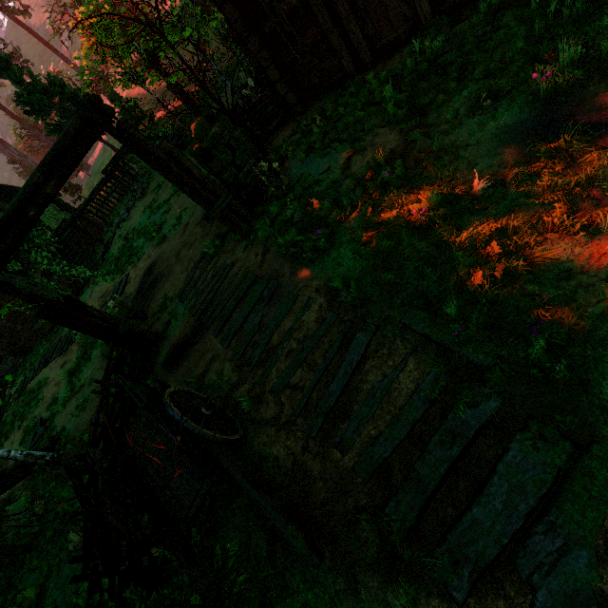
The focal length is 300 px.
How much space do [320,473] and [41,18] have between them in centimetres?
9191

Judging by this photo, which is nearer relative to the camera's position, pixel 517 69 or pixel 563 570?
pixel 563 570

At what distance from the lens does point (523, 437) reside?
2.39m

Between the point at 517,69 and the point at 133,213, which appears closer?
the point at 517,69

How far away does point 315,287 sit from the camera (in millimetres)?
4801

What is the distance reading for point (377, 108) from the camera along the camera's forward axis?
6004 millimetres

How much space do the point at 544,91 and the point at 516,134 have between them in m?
0.48

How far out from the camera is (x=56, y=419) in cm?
948

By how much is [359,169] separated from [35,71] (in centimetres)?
8476

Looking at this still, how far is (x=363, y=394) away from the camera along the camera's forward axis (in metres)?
3.45

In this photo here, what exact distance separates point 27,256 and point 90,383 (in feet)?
15.8

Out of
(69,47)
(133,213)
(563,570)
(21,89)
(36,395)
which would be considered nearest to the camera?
(563,570)

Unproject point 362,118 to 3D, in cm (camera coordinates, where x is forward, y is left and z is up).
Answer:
(610, -117, 373)

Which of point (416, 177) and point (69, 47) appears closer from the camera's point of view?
point (416, 177)

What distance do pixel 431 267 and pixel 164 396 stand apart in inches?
140

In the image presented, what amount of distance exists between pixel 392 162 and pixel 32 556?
1026 centimetres

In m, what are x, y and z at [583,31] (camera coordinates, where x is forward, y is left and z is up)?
(3.56, -3.28, 3.19)

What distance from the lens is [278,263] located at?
227 inches

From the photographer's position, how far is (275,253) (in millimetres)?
5988

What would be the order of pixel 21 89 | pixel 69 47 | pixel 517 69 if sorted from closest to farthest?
pixel 517 69 < pixel 21 89 < pixel 69 47

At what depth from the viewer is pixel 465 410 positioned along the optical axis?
272 cm

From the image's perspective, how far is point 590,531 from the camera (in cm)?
198

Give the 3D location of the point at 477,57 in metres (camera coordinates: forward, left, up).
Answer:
(4.68, -2.67, 3.79)
